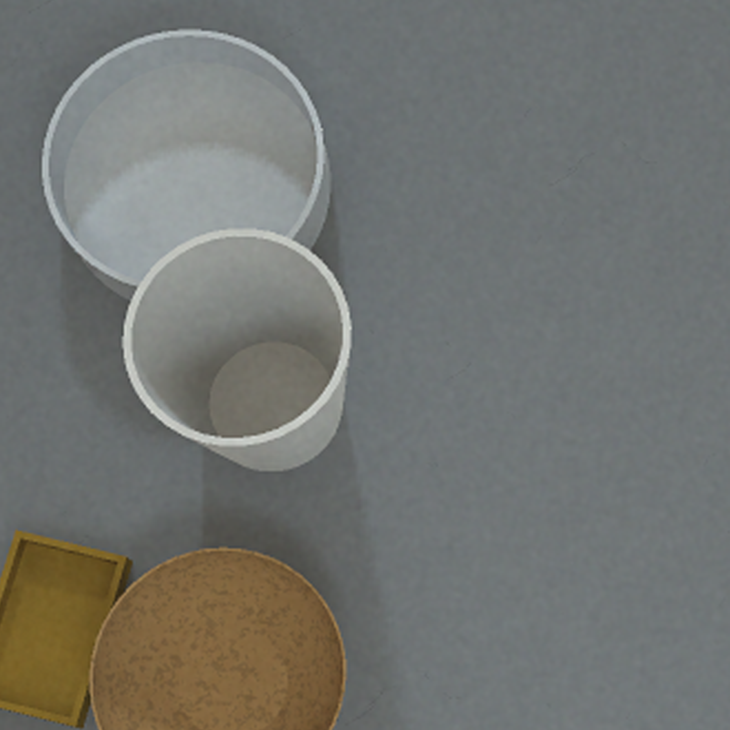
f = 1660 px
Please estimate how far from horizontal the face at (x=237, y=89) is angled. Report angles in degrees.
Approx. 0 deg
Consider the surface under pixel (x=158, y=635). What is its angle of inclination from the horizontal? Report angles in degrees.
Approx. 44 deg
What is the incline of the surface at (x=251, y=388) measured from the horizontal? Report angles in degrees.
Approx. 0 deg
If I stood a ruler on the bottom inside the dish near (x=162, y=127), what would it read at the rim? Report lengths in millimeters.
Approx. 23 millimetres
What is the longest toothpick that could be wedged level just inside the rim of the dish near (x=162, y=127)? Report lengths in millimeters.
Approx. 111 millimetres
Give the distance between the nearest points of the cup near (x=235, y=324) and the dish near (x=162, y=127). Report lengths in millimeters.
Approx. 13 millimetres
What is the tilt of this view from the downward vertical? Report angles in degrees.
Approx. 18 deg
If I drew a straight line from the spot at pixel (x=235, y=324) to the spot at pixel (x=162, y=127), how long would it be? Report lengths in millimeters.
Approx. 105 millimetres
